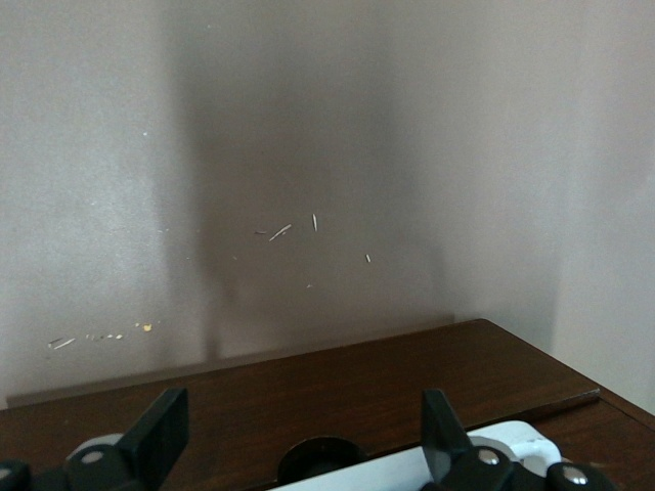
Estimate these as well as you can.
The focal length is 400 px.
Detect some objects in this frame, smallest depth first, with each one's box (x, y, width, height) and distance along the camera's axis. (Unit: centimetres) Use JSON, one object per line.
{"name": "white plastic object", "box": [468, 421, 94, 56], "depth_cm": 14.5}
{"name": "black round object", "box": [277, 437, 90, 49], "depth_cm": 18.4}
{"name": "white plastic object", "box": [67, 434, 56, 26], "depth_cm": 19.4}

